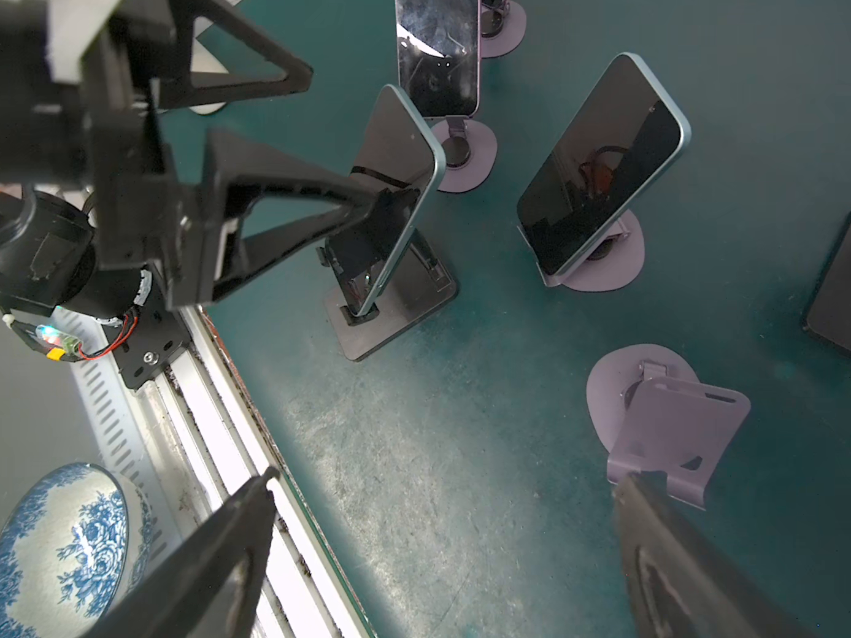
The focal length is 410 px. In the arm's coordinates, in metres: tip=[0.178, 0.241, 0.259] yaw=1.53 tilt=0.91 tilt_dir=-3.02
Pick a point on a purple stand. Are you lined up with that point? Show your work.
Purple stand: at (461, 179)
Spot straight below the gripper: (506, 472)
Error right in the image: about -0.027 m
Error up in the image: about 0.247 m
Image right, in the arm's axes = (cos(yaw), sin(yaw)) = (cos(1.53), sin(1.53)) = (0.041, 0.999)
Image up, in the arm's axes = (-sin(yaw), cos(yaw)) = (-0.999, 0.041)
Move = error right * image right + error up * image up = -0.027 * (0.041, 0.999) + 0.247 * (-0.999, 0.041) = (-0.248, -0.017) m
Goal = tip + move = (0.178, 0.241) + (-0.248, -0.017) = (-0.070, 0.224) m
Distance to move = sqrt((-0.248)^2 + (-0.017)^2) = 0.249 m
Lined up (within 0.02 m)? 0.249 >= 0.02, so no
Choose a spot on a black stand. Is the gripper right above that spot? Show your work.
Black stand: at (420, 286)
Spot straight below the gripper: (506, 472)
Error right in the image: about -0.067 m
Error up in the image: about 0.143 m
Image right, in the arm's axes = (cos(yaw), sin(yaw)) = (cos(1.53), sin(1.53)) = (0.041, 0.999)
Image up, in the arm's axes = (-sin(yaw), cos(yaw)) = (-0.999, 0.041)
Move = error right * image right + error up * image up = -0.067 * (0.041, 0.999) + 0.143 * (-0.999, 0.041) = (-0.146, -0.061) m
Goal = tip + move = (0.178, 0.241) + (-0.146, -0.061) = (0.032, 0.180) m
Distance to move = sqrt((-0.146)^2 + (-0.061)^2) = 0.158 m
Lined up (within 0.02 m)? 0.158 >= 0.02, so no
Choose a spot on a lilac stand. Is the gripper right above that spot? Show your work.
Lilac stand: at (666, 419)
Spot straight below the gripper: (506, 472)
Error right in the image: about 0.099 m
Error up in the image: about 0.028 m
Image right, in the arm's axes = (cos(yaw), sin(yaw)) = (cos(1.53), sin(1.53)) = (0.041, 0.999)
Image up, in the arm's axes = (-sin(yaw), cos(yaw)) = (-0.999, 0.041)
Move = error right * image right + error up * image up = 0.099 * (0.041, 0.999) + 0.028 * (-0.999, 0.041) = (-0.024, 0.100) m
Goal = tip + move = (0.178, 0.241) + (-0.024, 0.100) = (0.154, 0.341) m
Distance to move = sqrt((-0.024)^2 + 0.100^2) = 0.103 m
Lined up (within 0.02 m)? 0.103 >= 0.02, so no
